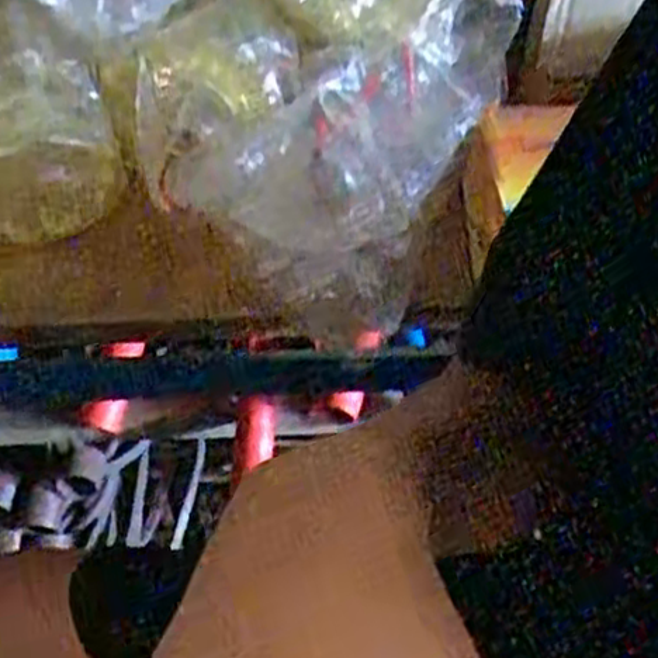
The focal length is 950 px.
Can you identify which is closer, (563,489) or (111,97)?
(563,489)

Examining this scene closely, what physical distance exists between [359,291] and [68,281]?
16.2 centimetres

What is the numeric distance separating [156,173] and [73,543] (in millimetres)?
543

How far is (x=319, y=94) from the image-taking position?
0.495 m

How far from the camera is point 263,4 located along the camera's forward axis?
1.686 feet

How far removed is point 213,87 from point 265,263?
103 mm

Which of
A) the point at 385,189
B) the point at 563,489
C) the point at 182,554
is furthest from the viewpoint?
the point at 182,554

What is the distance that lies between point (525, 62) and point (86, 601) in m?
0.708

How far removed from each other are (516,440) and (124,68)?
0.284m

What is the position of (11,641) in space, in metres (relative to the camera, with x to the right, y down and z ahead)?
(-0.314, 0.309, 0.953)

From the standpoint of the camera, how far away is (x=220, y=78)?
0.509 metres

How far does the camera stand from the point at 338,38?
507mm

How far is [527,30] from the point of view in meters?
0.538

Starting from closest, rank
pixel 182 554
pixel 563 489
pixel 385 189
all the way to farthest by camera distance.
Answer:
pixel 563 489
pixel 385 189
pixel 182 554

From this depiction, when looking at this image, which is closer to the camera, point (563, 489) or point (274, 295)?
point (563, 489)

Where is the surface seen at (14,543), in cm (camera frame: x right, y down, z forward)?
(-29.6, 20.2, 90.6)

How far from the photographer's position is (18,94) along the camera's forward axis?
0.490m

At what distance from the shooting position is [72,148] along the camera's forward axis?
19.82 inches

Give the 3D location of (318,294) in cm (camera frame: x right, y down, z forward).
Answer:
(-0.6, -1.8, 50.4)

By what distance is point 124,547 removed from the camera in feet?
3.190

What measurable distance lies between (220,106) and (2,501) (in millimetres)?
525

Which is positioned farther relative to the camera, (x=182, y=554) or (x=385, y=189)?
(x=182, y=554)

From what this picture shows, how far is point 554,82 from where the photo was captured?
1.810 ft
